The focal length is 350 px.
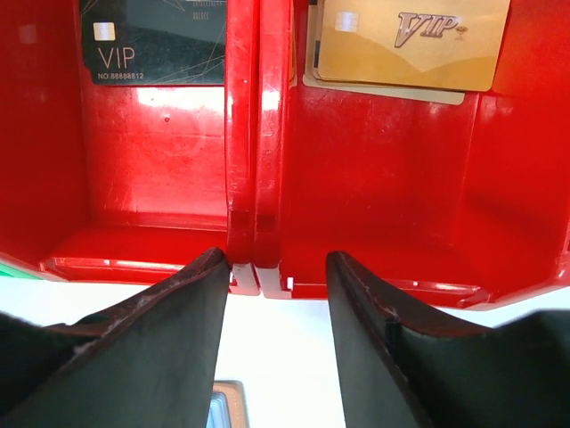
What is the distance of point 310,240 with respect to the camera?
0.665 feet

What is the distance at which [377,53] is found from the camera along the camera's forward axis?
168 millimetres

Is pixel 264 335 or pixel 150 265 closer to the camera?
pixel 150 265

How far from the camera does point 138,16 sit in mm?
179

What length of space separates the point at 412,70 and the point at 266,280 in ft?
0.401

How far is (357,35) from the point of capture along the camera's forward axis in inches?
6.52

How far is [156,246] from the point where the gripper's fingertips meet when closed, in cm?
7.6

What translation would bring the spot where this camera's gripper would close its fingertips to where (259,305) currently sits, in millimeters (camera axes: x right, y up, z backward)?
(-12, -42, -75)

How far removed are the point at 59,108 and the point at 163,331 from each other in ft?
0.533

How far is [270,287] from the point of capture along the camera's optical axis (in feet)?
0.480

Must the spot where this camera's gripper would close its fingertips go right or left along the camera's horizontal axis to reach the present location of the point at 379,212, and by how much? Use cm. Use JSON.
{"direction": "right", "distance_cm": 5.8}

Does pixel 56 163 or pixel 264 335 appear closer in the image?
pixel 56 163

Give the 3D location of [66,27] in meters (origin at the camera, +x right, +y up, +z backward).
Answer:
(-0.112, 0.095, -0.179)

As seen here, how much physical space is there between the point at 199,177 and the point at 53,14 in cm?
10.6

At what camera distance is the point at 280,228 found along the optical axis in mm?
122

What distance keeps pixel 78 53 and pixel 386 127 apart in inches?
6.77

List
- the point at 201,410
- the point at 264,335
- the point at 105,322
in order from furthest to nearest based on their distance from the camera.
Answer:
the point at 264,335, the point at 201,410, the point at 105,322

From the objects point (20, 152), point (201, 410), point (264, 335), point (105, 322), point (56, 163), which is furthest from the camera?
point (264, 335)

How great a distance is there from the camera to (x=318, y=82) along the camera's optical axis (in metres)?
0.181

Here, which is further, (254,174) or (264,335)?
(264,335)

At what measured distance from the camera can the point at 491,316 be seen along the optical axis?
217mm

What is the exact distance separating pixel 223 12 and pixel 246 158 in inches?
4.18

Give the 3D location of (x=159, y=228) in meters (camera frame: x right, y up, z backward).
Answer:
(-0.073, -0.010, -0.209)

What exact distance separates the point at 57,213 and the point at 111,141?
0.162 feet

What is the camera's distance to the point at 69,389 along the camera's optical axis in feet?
0.146

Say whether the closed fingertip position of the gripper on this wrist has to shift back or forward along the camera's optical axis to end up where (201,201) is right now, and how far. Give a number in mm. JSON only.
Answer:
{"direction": "forward", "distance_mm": 57}

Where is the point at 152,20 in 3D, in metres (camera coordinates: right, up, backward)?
(-0.067, 0.099, -0.179)
